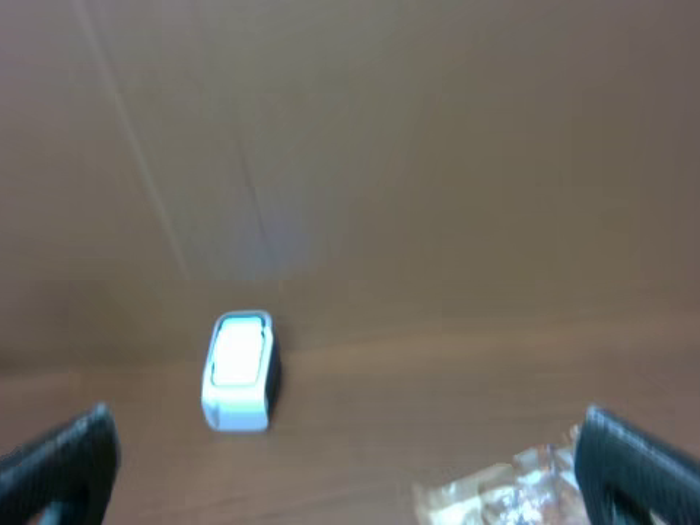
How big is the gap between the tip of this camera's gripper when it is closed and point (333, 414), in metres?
0.571

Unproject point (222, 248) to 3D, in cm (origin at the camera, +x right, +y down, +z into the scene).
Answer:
(-18.7, -2.0, 69.2)

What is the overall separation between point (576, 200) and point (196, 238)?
0.526 meters

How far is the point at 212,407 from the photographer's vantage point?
2.057 feet

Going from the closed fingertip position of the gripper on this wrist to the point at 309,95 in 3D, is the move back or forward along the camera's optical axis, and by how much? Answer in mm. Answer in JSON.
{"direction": "forward", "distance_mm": 476}

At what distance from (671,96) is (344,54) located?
382mm

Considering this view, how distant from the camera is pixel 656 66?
531 millimetres

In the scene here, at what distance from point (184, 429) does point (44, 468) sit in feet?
2.141

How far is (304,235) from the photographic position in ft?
2.204

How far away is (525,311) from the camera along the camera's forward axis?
711mm

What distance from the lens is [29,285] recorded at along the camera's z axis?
74.9 centimetres

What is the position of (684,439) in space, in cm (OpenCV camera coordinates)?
(36.9, 19.6, 52.2)

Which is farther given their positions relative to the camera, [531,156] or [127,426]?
[127,426]

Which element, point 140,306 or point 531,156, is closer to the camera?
point 531,156

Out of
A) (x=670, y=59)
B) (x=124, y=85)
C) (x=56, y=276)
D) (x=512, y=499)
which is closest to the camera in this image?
(x=512, y=499)

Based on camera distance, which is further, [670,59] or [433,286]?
[433,286]

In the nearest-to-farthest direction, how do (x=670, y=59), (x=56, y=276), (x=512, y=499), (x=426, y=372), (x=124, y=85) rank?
(x=512, y=499), (x=670, y=59), (x=124, y=85), (x=426, y=372), (x=56, y=276)

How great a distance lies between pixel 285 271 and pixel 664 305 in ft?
1.824

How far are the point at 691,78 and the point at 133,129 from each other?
2.212 ft

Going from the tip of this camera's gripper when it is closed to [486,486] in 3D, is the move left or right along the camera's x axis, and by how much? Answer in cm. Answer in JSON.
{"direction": "right", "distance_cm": 15.0}

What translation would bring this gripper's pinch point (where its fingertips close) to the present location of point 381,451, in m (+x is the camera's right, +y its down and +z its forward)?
(0.039, 0.196, 0.482)

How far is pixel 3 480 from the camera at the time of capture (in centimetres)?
6.4

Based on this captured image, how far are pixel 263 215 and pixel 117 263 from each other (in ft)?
0.822

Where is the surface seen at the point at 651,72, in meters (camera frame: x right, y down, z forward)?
(0.341, -0.216, 0.534)

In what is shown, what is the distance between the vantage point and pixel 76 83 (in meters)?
0.579

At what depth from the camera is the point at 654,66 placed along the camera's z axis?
53.2cm

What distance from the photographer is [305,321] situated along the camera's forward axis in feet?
2.459
